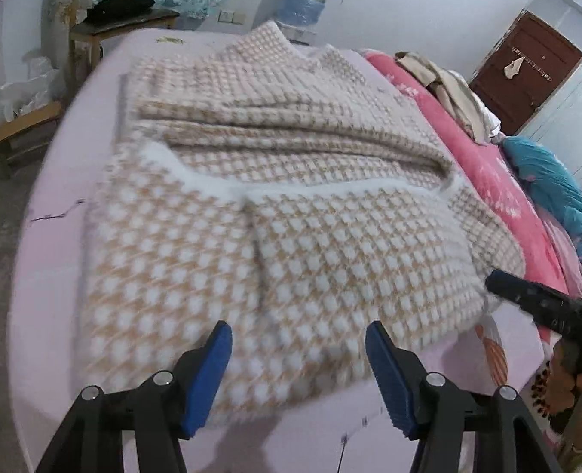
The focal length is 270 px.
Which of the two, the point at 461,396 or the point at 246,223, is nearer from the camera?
the point at 461,396

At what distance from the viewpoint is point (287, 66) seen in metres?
0.329

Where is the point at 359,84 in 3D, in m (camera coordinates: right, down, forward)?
(0.111, -0.254, 0.377)

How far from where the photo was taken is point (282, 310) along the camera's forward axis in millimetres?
138

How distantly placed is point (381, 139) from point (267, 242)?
181mm

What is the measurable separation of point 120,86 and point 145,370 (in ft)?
1.002

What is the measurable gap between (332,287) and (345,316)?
0.72 inches

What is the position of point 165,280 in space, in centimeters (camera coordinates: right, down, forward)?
(-6.6, 2.2, 12.7)

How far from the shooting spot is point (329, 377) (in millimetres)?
128

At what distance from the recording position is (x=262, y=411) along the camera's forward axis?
0.370 ft

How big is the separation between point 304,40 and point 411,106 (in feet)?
4.307

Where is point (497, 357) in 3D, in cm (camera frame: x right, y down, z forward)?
(21.8, 12.0, 19.2)

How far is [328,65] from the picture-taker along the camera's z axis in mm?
384

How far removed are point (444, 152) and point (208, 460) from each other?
0.401 meters

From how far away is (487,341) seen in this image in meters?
0.199

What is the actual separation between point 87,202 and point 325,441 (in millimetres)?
218

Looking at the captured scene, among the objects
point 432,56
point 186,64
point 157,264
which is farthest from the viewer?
point 432,56

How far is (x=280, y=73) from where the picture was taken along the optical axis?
0.269 meters

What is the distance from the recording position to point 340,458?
11.1 centimetres

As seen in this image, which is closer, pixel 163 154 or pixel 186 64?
pixel 163 154

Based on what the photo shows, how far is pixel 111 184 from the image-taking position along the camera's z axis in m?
0.139

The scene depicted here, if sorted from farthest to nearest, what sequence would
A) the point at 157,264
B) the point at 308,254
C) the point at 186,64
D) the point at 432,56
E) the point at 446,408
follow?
the point at 432,56
the point at 186,64
the point at 308,254
the point at 157,264
the point at 446,408

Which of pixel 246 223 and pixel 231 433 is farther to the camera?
pixel 246 223
